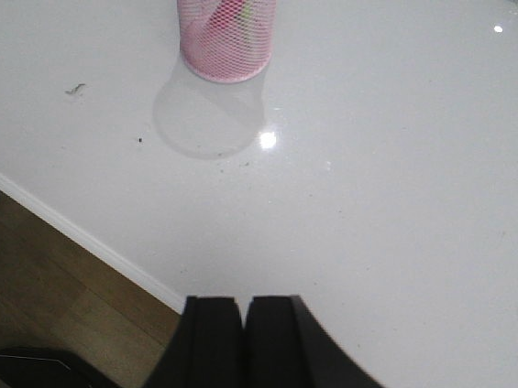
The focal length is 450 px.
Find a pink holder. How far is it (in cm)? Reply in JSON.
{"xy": [225, 34], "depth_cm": 34.0}
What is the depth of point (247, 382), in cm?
8.6
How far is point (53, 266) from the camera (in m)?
1.11
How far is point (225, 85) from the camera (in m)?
0.39
